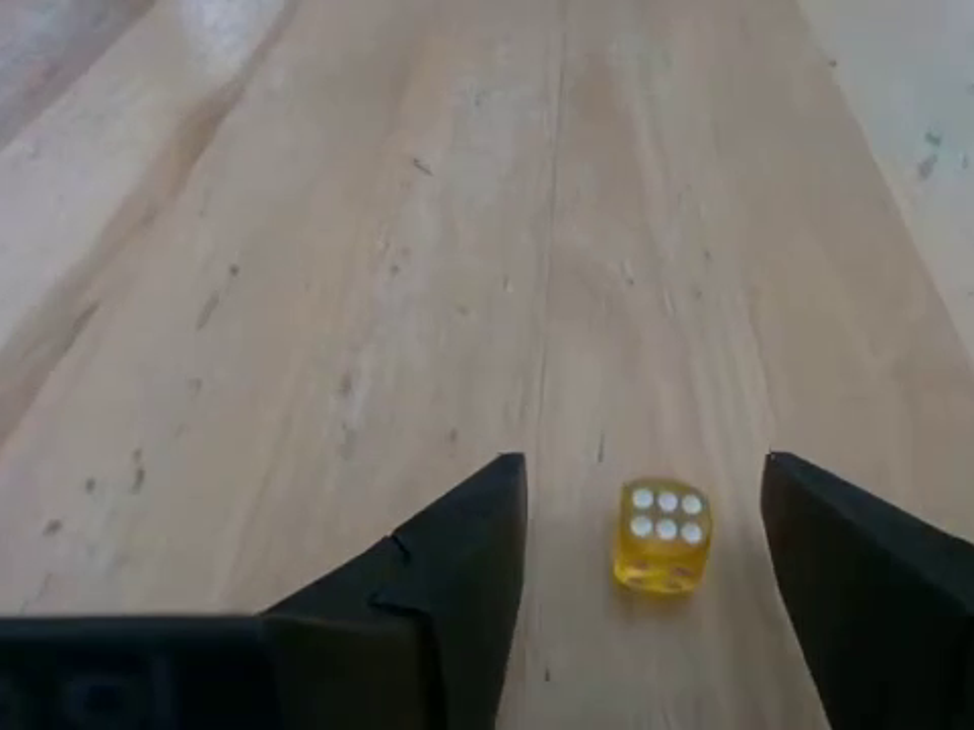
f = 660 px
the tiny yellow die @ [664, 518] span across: 1.5 centimetres.
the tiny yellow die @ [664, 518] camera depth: 10.5 centimetres.
